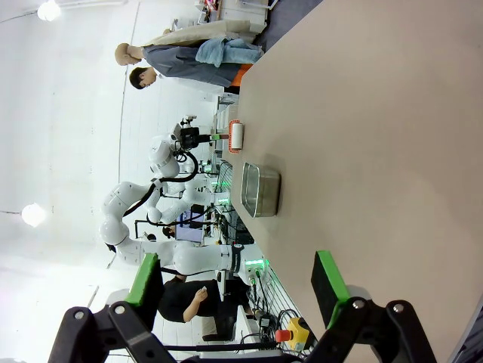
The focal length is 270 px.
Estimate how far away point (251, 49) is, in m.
1.690
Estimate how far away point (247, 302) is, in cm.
145.6
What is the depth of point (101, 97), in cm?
424.8
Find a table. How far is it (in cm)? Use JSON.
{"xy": [362, 113], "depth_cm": 33.9}
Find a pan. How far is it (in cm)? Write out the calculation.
Position in the image: (260, 190)
Opposite edges: (258, 217), (263, 165)
Size in the image = √((263 - 258)² + (217 - 165)²) = 52 px
Physical size ≈ 11.9 cm
Depth = focal length · physical size / size in the image = 270 · 11.9 / 52 = 61.8 cm
